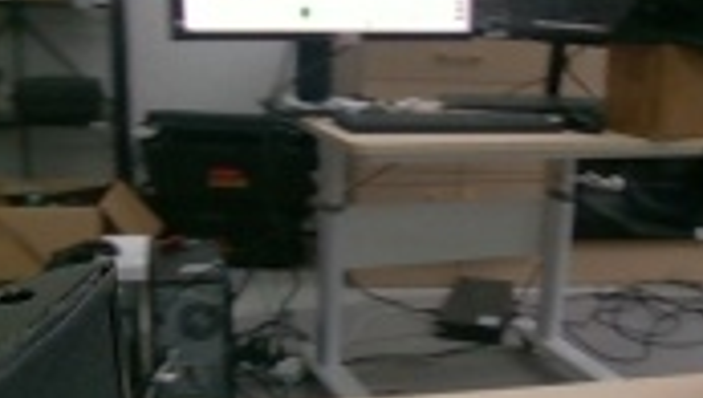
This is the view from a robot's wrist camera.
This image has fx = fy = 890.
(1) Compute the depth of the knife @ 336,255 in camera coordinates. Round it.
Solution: Can't see any knife
(2) The spot at pixel 123,26 — depth? Round it.
Solution: 303 centimetres
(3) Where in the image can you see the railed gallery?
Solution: Not in the image
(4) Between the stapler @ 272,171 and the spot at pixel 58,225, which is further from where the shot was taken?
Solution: Not in view
(5) The spot at pixel 554,42 — depth? Round it.
Solution: 205 centimetres
